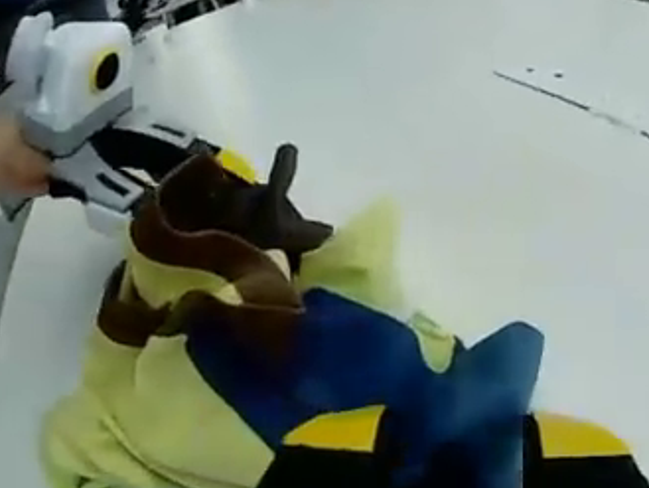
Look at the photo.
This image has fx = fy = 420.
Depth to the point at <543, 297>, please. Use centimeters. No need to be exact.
roughly 18 centimeters

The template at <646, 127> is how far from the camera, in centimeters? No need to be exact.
roughly 26 centimeters

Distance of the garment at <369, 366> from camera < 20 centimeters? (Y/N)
Y

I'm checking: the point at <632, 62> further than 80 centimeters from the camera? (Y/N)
N

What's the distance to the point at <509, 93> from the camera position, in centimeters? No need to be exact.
roughly 35 centimeters

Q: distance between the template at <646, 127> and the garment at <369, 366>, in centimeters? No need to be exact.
roughly 30 centimeters

